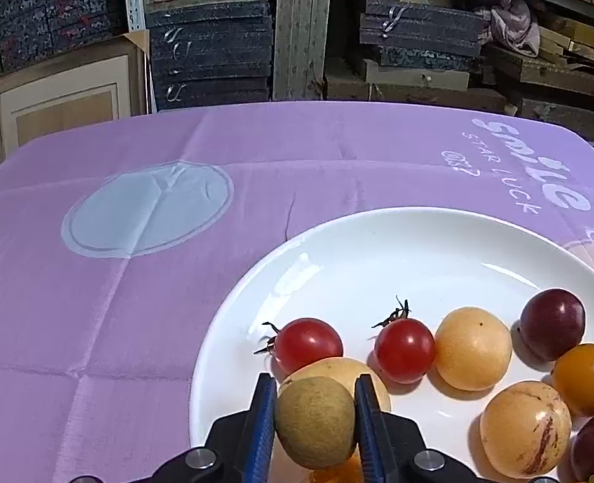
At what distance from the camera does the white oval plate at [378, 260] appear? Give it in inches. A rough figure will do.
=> 9 in.
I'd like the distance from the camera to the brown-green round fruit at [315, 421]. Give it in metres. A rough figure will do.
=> 0.10 m.
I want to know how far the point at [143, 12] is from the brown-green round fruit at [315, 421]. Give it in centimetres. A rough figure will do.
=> 130 cm.
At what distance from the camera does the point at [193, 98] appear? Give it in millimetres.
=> 1198 mm.
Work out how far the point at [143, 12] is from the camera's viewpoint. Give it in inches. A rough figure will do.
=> 40 in.
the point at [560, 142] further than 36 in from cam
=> No.
